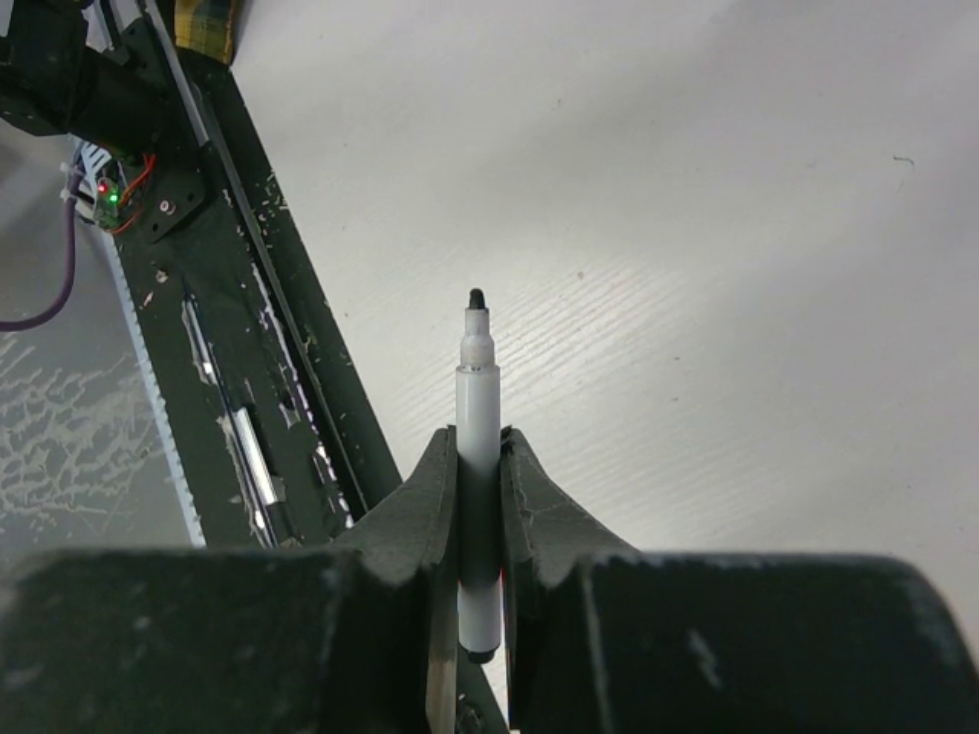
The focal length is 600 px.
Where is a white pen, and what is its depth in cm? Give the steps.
Location: (478, 375)
Edge pixels: (477, 289), (480, 662)
Span in the image = √((480 − 477)² + (662 − 289)²) = 373 px
True span ≈ 8.0 cm
Depth = focal length × true span / span in the image = 600 × 8.0 / 373 = 12.9 cm
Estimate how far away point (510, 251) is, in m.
0.348
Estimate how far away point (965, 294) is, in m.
0.260
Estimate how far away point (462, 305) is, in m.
0.356
